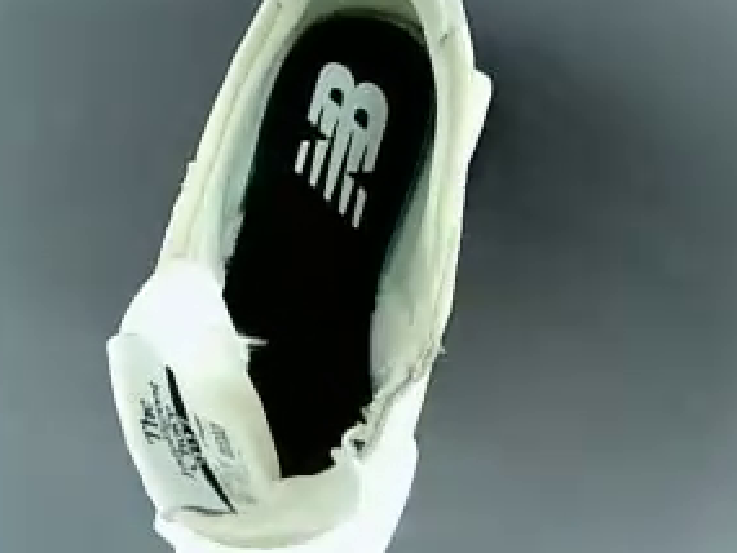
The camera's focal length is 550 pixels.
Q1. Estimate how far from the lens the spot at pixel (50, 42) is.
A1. Approximately 0.239 metres.

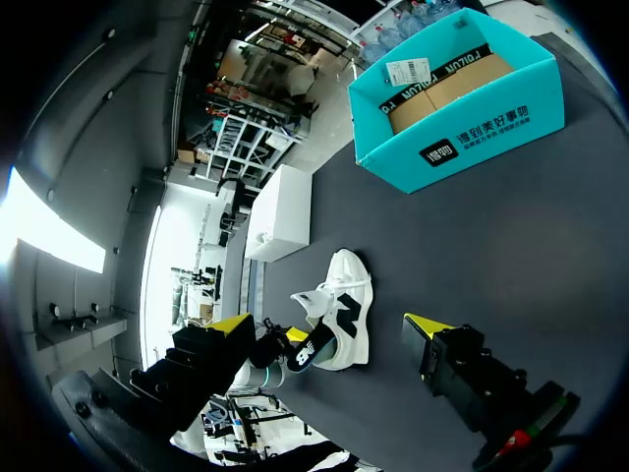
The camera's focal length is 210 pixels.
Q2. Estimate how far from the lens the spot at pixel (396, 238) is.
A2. Approximately 0.432 metres.

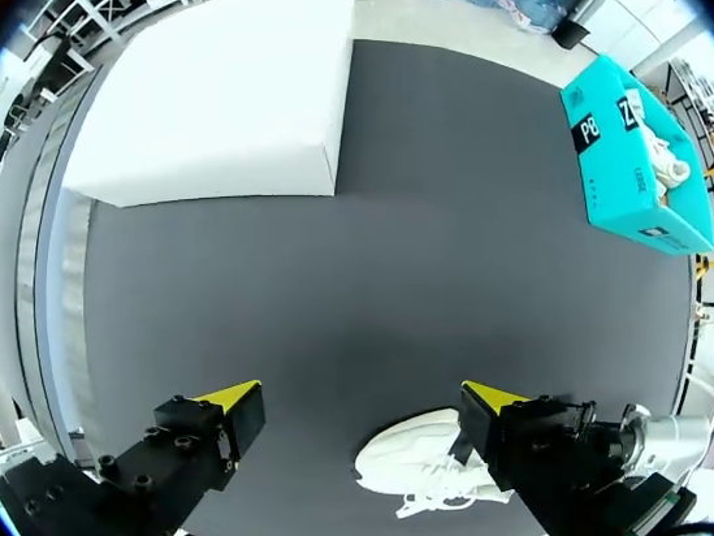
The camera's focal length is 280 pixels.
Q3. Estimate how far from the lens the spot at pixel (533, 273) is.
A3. Approximately 0.324 metres.

